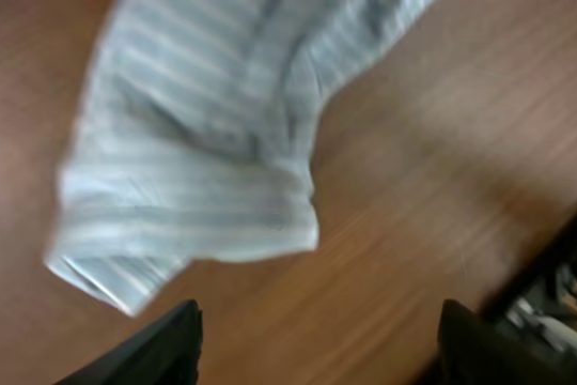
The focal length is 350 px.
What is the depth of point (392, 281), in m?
0.281
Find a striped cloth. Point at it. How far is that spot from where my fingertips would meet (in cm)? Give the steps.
Where the fingertips would meet: at (320, 316), depth: about 9.5 cm
Striped cloth: at (219, 73), depth: about 16.2 cm
Forward = object depth - fingertip depth = 16.2 - 9.5 = 6.7 cm
Right of the fingertips: about -4.8 cm
Down from the fingertips: about -9.0 cm
Straight-line distance = sqrt(forward^2 + right^2 + down^2) = sqrt(6.7^2 + (-4.8)^2 + (-9.0)^2) = 12.2 cm
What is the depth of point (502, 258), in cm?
35.8
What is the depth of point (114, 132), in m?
0.137
